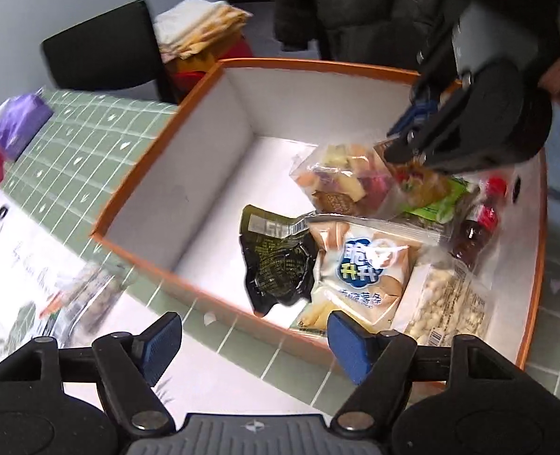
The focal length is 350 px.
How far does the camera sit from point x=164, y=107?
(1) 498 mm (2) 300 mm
1
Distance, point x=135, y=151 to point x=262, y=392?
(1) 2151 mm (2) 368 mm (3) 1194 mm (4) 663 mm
2
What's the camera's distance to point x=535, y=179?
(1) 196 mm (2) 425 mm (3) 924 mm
1
